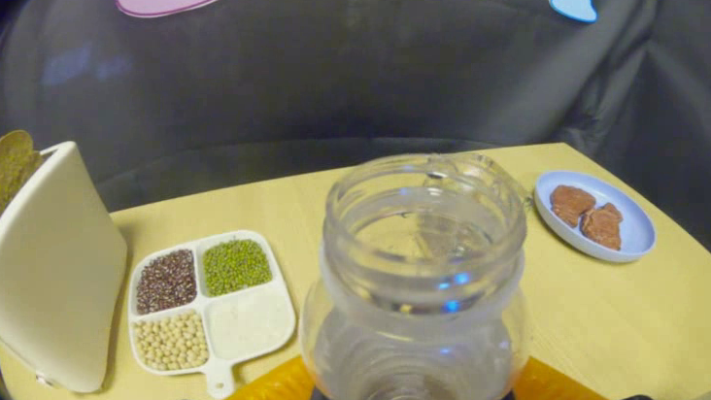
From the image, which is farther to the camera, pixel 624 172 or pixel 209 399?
pixel 624 172

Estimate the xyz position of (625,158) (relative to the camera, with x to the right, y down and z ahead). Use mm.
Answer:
(897, -188, 789)

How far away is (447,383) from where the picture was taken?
0.234 feet

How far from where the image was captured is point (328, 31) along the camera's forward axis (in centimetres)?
44.2

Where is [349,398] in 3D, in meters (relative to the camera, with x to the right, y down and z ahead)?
(-0.005, 0.069, 0.079)

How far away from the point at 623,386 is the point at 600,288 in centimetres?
14.0

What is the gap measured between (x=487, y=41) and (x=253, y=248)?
1.887ft

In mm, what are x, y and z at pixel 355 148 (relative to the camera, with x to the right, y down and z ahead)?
(-1, -110, 585)

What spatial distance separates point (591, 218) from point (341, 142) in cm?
43.7

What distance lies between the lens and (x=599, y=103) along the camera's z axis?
0.683 meters

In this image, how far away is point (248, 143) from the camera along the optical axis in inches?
20.54

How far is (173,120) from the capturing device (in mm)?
453

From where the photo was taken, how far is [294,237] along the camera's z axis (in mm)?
334

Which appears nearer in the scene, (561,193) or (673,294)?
(673,294)

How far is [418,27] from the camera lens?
0.469 m

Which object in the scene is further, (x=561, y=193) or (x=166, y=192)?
(x=166, y=192)

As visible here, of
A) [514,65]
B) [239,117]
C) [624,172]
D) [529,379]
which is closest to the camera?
[529,379]

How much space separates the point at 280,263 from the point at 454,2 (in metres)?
0.555

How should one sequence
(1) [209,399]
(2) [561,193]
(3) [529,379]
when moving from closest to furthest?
(3) [529,379] < (1) [209,399] < (2) [561,193]

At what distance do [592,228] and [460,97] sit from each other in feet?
1.255

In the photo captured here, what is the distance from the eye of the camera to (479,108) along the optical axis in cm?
60.2

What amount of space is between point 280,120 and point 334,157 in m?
0.131

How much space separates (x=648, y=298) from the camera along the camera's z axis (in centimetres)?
24.3
